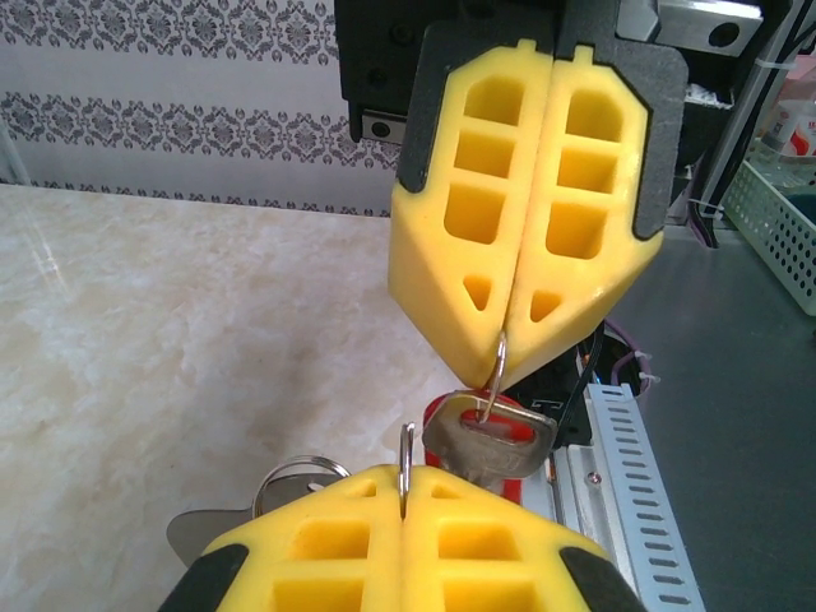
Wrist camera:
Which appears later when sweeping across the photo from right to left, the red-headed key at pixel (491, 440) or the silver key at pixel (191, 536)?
the silver key
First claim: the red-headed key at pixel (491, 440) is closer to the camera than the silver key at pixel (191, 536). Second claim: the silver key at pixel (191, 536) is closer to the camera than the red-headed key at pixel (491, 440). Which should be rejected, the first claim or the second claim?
the second claim
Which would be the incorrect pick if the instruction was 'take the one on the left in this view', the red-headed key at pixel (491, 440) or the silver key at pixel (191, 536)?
the red-headed key
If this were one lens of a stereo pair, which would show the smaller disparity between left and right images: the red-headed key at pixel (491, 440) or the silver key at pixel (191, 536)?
the silver key
